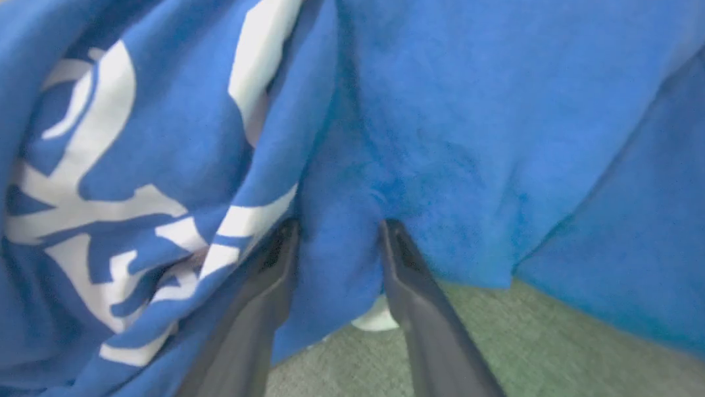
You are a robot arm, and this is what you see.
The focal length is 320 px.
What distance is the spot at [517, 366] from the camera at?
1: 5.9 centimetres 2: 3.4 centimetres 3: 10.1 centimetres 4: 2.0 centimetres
3: 10.1 centimetres
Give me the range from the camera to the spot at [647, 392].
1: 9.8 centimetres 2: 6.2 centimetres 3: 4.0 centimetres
1: 9.8 centimetres
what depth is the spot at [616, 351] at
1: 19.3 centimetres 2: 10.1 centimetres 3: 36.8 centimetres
2: 10.1 centimetres
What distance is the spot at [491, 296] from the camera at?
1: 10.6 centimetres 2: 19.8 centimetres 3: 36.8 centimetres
1: 10.6 centimetres
